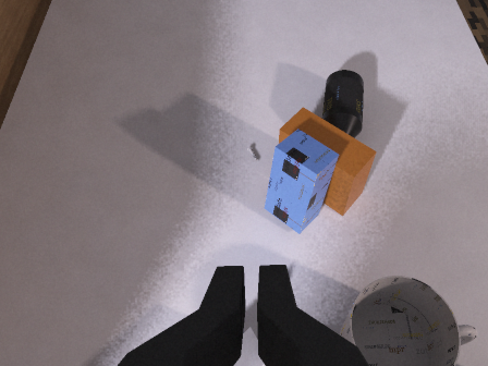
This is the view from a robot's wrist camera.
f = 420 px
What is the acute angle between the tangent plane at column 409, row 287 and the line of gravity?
roughly 0 degrees
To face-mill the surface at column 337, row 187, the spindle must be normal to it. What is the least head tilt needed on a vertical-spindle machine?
roughly 90 degrees
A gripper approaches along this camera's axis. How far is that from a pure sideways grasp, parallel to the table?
roughly 57 degrees
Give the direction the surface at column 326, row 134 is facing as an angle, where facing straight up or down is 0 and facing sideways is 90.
roughly 0 degrees
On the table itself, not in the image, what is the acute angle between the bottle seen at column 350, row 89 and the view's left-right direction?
roughly 80 degrees
